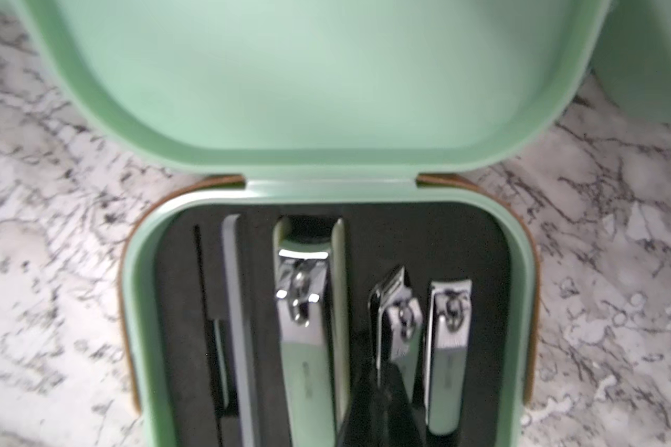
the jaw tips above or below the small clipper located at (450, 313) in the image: below
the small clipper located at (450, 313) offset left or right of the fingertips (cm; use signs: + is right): +1.9
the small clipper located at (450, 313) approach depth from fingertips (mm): 12
